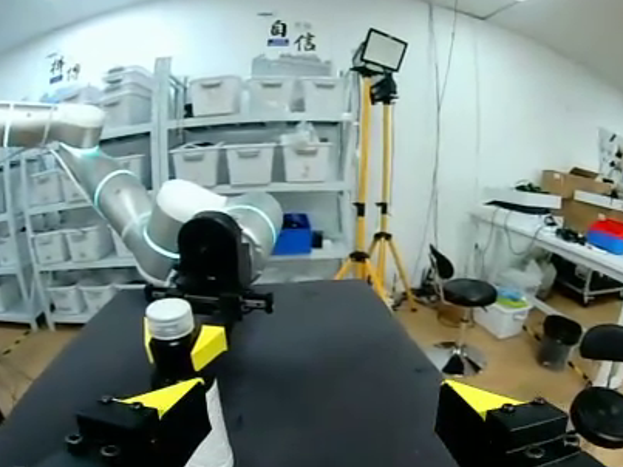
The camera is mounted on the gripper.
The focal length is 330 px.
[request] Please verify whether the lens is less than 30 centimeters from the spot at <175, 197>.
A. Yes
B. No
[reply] B
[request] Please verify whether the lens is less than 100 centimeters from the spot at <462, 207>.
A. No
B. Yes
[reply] A
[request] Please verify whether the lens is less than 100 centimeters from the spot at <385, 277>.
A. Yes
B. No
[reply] B
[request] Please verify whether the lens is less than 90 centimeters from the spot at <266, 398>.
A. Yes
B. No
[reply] A
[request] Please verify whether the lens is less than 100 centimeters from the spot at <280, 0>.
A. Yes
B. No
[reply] B
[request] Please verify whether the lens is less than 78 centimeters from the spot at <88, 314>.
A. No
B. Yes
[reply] A
